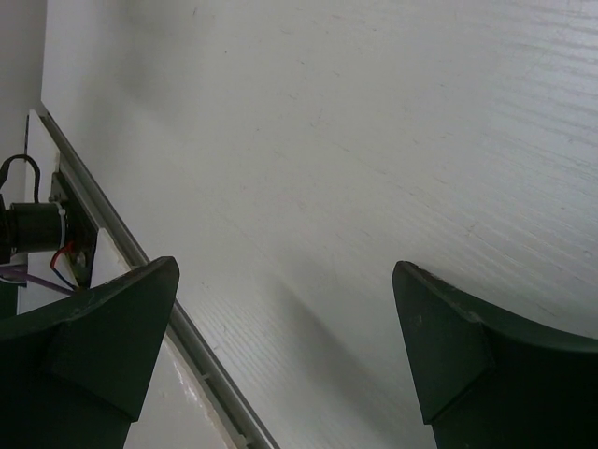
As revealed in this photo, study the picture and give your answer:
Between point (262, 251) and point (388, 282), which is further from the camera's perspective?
point (262, 251)

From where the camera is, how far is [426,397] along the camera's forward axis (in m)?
0.112

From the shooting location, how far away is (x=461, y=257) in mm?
134

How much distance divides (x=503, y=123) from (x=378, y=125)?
49 millimetres

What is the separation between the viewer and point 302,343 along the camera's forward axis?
195 mm

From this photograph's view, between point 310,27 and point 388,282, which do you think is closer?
point 388,282

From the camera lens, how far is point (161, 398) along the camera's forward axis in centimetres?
32.1

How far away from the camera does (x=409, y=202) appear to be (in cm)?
14.7

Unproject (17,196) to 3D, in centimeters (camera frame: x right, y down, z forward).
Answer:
(-56.7, -6.7, 72.6)

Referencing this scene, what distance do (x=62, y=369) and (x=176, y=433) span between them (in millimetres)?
270

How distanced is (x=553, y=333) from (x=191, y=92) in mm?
258

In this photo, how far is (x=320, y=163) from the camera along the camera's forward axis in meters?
0.179

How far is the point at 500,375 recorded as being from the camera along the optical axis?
0.072 meters

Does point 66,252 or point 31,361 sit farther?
point 66,252

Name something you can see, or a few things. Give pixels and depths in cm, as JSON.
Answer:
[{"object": "metal rail", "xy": [121, 243], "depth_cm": 37.7}]

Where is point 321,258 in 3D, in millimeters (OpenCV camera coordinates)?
(11, 14, 182)

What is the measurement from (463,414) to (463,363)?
13mm

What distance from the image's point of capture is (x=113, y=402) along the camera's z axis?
100mm
